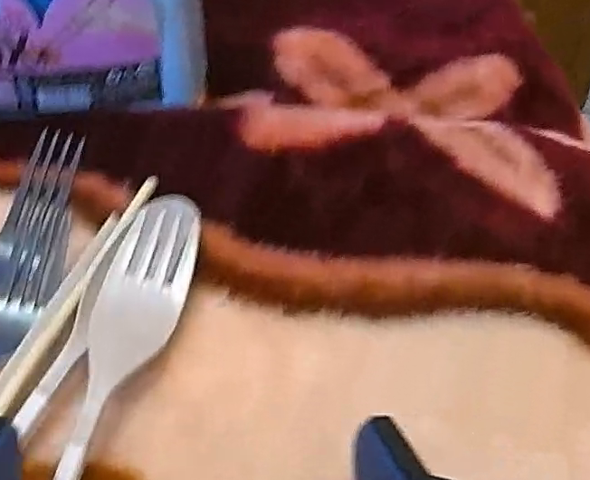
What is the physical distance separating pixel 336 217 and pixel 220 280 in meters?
0.049

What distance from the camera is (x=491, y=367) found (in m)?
0.160

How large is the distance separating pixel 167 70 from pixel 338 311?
143mm

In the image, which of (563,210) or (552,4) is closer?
(563,210)

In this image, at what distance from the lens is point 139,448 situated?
138mm

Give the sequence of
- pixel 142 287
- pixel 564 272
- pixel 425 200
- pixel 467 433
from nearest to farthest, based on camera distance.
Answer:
pixel 467 433 < pixel 142 287 < pixel 564 272 < pixel 425 200

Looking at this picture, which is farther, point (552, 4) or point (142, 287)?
point (552, 4)

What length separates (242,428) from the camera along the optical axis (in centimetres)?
14.4

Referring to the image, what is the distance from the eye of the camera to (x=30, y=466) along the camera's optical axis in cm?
13.0

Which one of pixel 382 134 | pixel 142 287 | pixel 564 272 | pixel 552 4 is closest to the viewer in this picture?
pixel 142 287

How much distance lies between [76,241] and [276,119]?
103 mm

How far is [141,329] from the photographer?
0.520 ft

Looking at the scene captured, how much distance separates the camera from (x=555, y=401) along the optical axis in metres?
0.152

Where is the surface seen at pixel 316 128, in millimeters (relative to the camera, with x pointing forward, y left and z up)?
(237, -10, 48)

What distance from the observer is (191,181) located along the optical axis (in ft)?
0.694

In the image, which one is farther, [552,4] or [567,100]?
[552,4]

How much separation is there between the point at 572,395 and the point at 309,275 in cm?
9.5

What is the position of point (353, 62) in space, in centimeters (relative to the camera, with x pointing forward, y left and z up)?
(29.4, -3.5, 9.7)

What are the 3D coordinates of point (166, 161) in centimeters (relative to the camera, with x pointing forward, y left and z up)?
(22.0, 5.2, 3.2)

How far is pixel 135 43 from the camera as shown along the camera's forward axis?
227 mm

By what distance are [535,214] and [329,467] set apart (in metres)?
0.132

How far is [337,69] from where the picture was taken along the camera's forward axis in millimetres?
294

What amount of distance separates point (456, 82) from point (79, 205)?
20.7 centimetres
